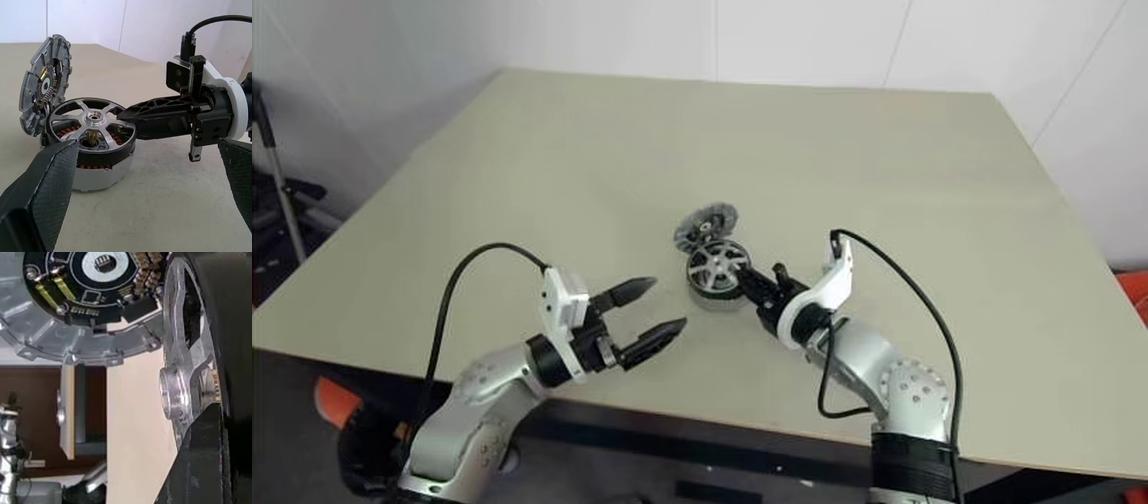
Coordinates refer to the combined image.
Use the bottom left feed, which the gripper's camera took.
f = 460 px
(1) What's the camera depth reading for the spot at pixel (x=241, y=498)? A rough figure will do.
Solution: 87 mm.
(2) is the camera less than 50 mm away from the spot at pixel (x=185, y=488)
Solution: No.
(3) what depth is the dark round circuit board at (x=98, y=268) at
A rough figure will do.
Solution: 158 mm.
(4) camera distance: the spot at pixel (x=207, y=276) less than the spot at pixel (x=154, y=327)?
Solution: Yes.
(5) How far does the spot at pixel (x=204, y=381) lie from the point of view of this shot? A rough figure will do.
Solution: 132 mm.
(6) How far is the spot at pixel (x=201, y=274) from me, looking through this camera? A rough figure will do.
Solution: 94 mm.
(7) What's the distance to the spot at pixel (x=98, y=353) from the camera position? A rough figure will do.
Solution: 185 mm.
